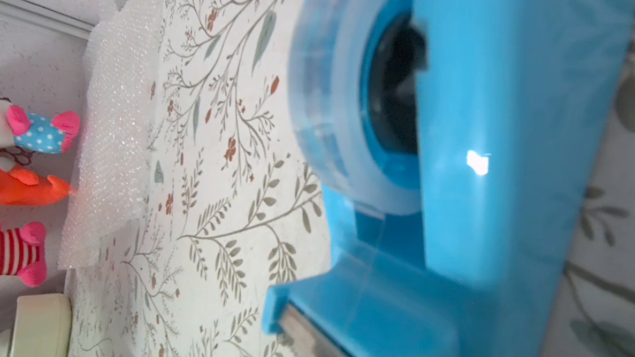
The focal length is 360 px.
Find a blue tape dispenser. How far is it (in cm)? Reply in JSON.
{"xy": [459, 45], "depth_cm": 5.2}
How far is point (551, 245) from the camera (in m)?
0.068
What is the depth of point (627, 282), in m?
0.068
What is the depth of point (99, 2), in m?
0.637
